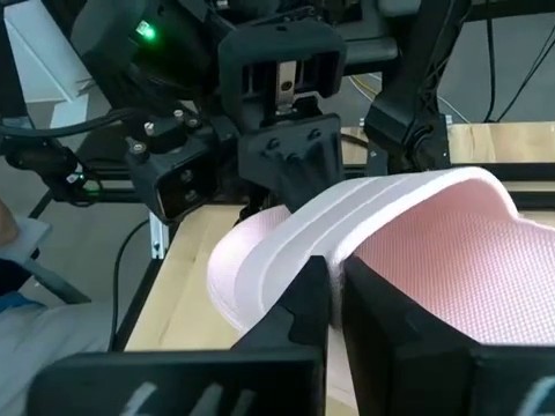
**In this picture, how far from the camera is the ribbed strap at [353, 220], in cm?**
11.6 centimeters

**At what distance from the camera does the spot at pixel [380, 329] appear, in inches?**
2.5 inches

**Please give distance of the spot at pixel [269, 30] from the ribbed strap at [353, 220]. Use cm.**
10.5 centimeters

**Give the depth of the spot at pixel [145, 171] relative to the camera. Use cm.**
21.4 centimeters

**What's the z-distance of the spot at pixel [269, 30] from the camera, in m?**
0.171 meters

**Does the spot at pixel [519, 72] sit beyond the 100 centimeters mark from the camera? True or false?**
true

